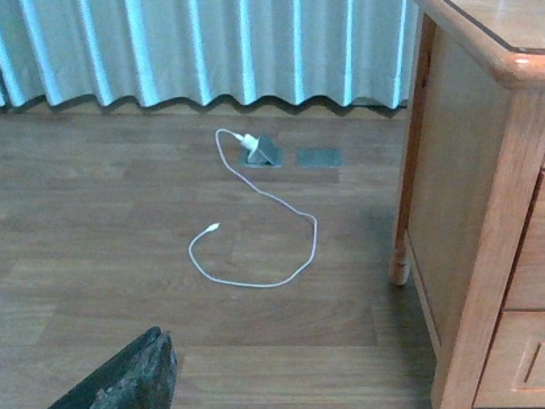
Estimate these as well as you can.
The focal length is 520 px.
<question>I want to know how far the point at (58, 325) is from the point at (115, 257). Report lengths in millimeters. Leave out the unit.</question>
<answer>199</answer>
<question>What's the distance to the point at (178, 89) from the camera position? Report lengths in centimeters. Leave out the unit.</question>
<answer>180.9</answer>
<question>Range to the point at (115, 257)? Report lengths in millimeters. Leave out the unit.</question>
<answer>1068</answer>
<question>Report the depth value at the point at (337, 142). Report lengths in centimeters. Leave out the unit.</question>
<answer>157.0</answer>
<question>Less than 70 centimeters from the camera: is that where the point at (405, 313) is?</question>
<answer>No.</answer>
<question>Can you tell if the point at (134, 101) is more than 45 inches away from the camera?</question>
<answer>Yes.</answer>
